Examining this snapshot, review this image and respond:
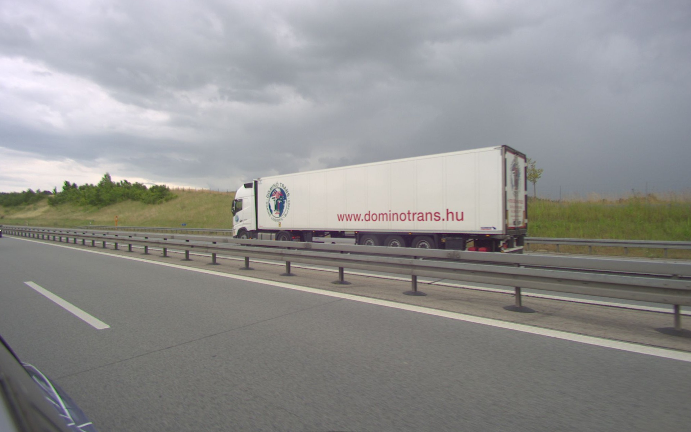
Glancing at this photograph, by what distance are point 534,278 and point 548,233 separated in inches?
245

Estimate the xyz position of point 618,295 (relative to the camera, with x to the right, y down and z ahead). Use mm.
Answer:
(3800, 1069, 4911)

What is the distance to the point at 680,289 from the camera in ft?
15.1

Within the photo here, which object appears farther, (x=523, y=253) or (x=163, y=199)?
(x=163, y=199)

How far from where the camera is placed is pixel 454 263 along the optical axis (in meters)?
7.20

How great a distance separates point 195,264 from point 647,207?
21844 mm

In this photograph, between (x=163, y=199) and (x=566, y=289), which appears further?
(x=163, y=199)

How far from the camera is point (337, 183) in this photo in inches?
653

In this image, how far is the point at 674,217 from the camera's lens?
17.4 meters

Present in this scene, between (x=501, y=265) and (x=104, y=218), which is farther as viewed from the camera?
(x=104, y=218)

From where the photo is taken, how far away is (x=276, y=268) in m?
12.7

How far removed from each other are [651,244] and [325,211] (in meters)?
14.1

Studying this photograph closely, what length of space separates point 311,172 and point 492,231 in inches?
355

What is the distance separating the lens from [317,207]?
17433 mm

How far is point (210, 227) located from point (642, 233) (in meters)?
41.1

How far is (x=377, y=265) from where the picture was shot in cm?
761

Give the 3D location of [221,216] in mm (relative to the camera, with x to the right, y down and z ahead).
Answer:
(-16163, 209, 48853)

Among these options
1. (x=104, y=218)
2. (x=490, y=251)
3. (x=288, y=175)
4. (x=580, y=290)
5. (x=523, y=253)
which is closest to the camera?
(x=580, y=290)

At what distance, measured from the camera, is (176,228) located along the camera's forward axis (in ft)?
164

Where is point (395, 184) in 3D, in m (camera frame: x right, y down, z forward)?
(2.25, -1.18, 14.50)

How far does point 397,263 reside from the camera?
7.33m

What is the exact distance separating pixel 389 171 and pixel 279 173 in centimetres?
697

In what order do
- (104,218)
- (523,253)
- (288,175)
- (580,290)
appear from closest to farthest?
(580,290), (523,253), (288,175), (104,218)
